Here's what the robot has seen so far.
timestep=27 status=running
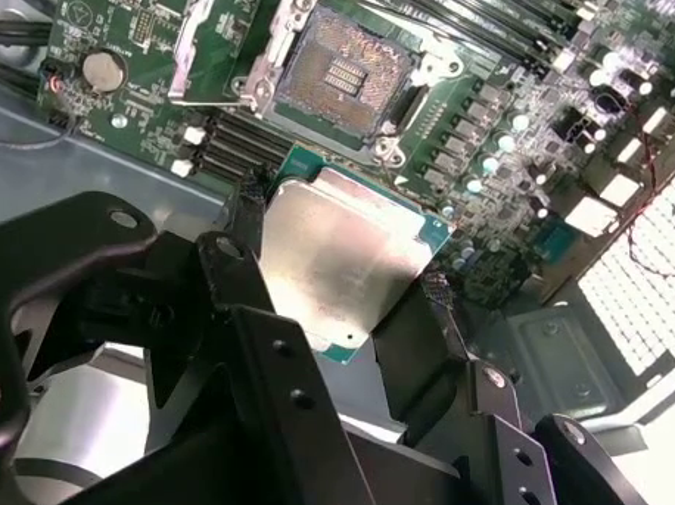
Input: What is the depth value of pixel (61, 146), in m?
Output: 0.301
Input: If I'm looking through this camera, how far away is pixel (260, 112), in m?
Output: 0.311
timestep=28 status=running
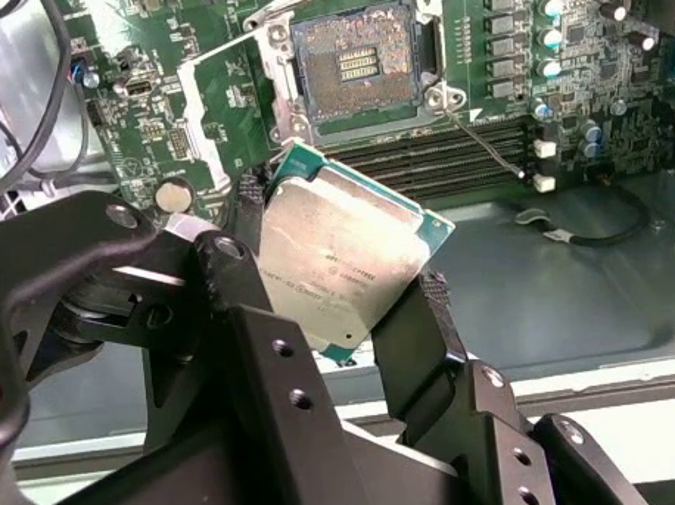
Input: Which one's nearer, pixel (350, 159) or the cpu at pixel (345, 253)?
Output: cpu at pixel (345, 253)
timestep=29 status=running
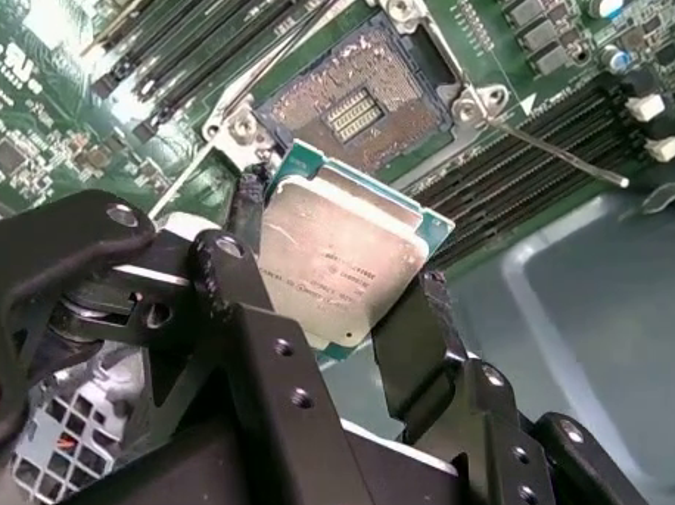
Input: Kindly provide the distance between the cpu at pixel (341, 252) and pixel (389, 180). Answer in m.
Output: 0.103
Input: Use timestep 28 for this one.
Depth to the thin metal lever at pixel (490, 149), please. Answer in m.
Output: 0.321
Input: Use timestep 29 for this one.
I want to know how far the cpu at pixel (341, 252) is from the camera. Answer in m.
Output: 0.147
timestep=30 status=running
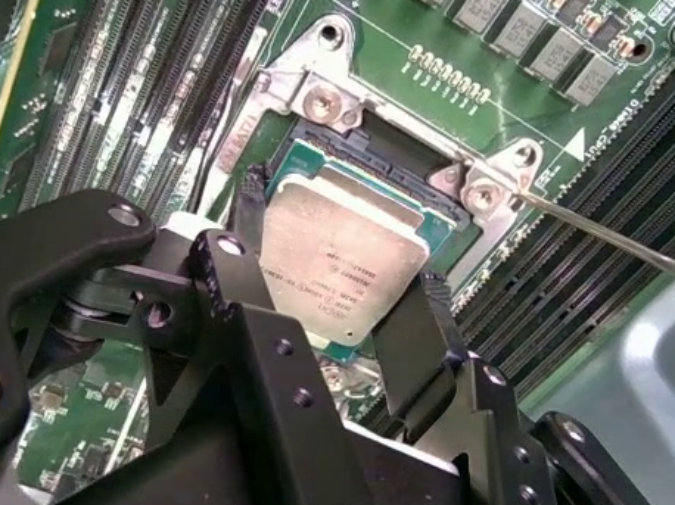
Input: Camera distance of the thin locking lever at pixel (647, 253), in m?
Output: 0.111
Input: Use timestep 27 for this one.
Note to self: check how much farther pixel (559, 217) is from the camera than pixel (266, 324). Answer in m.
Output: 0.263
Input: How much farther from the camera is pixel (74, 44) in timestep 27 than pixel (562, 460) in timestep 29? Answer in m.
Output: 0.182
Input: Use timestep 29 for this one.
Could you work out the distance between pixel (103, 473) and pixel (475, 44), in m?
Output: 0.265
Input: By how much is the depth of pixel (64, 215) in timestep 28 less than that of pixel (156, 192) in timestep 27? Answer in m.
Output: 0.218
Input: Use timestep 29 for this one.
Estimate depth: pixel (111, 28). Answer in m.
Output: 0.206
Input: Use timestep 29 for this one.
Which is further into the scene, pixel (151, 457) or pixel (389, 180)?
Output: pixel (389, 180)
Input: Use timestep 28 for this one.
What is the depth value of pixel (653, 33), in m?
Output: 0.293
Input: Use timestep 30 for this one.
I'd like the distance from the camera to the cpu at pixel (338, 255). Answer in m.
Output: 0.146
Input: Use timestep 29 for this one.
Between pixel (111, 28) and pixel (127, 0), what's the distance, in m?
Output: 0.011
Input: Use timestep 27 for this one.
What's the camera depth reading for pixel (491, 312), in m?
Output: 0.369
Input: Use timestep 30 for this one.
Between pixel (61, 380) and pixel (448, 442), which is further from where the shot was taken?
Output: pixel (61, 380)
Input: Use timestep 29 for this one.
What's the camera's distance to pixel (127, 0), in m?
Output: 0.204
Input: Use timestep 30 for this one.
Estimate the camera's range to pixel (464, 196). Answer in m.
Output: 0.147
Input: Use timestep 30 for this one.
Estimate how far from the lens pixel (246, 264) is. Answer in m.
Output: 0.110
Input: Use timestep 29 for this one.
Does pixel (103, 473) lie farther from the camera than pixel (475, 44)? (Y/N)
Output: Y
